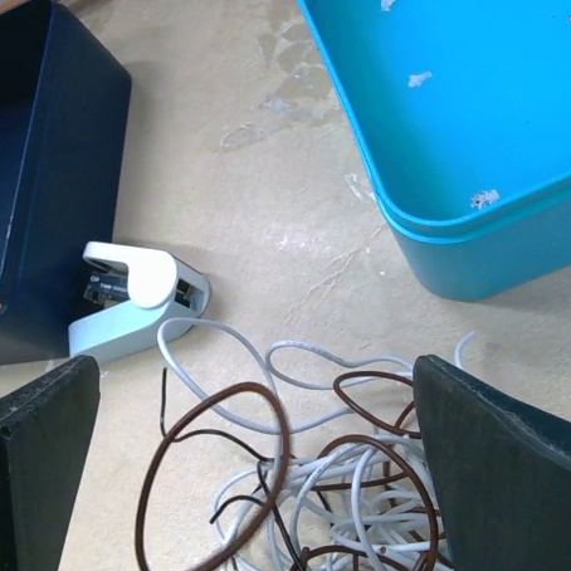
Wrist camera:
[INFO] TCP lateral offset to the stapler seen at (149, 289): left: 4.5 cm
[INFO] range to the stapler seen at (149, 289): 23.1 cm
